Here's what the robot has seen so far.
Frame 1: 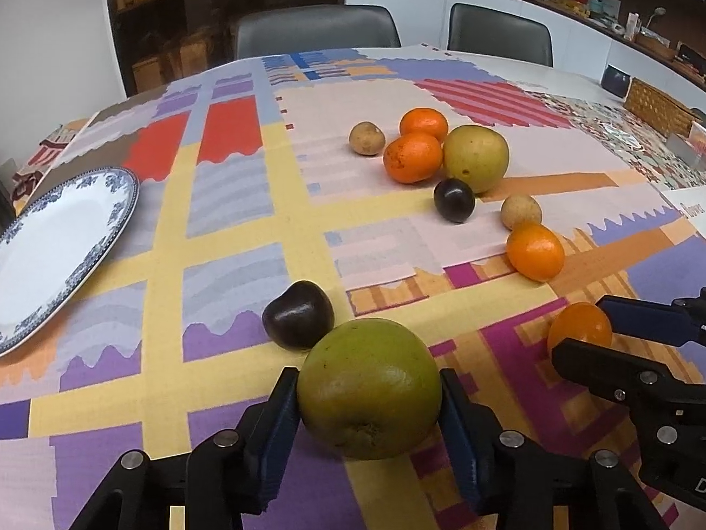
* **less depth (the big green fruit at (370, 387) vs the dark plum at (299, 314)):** big green fruit
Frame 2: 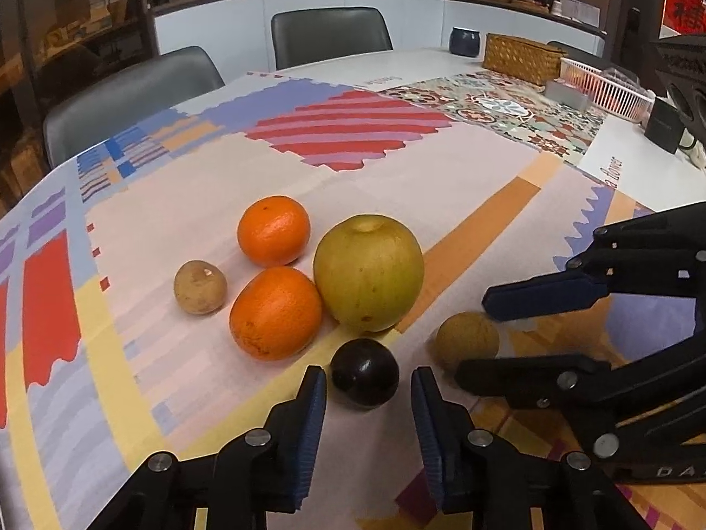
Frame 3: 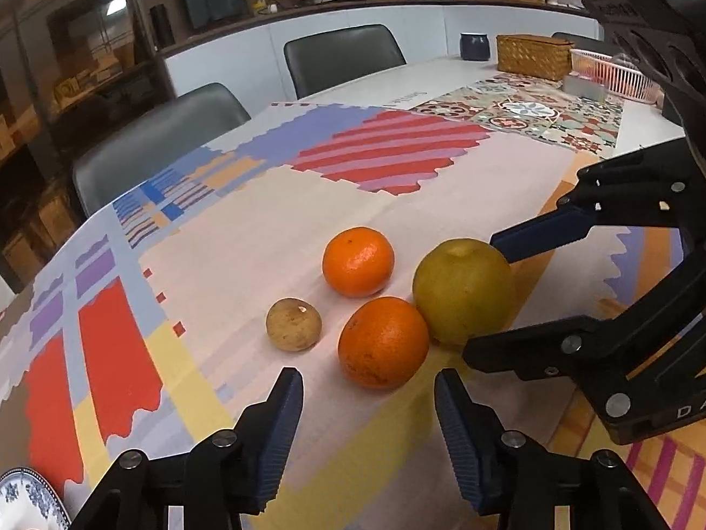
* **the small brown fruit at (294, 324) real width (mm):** 28
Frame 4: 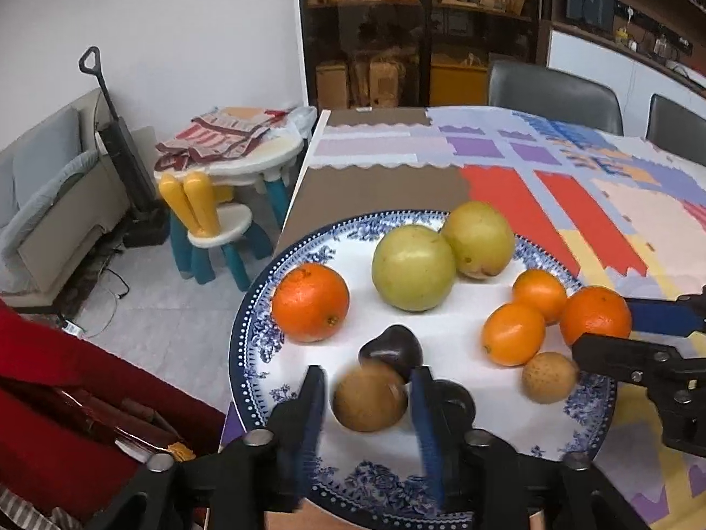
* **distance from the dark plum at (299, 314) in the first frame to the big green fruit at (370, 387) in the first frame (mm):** 53
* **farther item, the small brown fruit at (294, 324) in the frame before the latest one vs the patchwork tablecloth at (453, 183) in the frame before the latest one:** patchwork tablecloth
